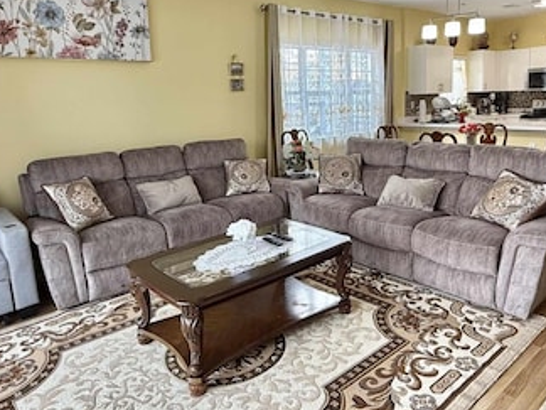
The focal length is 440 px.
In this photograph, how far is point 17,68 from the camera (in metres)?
3.48

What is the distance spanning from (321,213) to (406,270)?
2.98 ft

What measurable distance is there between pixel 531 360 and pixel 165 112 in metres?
3.60

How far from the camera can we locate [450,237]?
294 cm

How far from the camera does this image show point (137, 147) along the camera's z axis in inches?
166

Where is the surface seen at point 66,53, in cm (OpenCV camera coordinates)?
(-168, -127, 363)

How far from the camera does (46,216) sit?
346 centimetres

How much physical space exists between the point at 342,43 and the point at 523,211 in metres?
3.55

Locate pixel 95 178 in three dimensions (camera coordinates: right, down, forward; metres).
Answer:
(-1.45, -0.25, 3.73)

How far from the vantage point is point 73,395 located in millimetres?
2328

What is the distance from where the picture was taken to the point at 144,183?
3.93 metres

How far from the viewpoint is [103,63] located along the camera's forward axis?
3871mm

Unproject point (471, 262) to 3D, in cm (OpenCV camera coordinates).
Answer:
(130, 36, 283)

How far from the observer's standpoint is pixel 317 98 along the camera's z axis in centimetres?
545

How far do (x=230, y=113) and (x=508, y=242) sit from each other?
3125 mm

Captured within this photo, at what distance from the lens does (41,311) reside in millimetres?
3221

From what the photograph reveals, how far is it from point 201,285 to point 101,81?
8.06 ft

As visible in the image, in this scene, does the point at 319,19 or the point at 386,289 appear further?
the point at 319,19

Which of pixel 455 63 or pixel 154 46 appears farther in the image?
pixel 455 63

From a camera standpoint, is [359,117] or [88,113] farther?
[359,117]

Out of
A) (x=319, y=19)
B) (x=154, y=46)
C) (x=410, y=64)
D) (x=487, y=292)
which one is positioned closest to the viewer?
(x=487, y=292)

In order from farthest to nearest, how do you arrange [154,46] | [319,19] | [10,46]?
[319,19]
[154,46]
[10,46]

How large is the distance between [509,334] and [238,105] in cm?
345
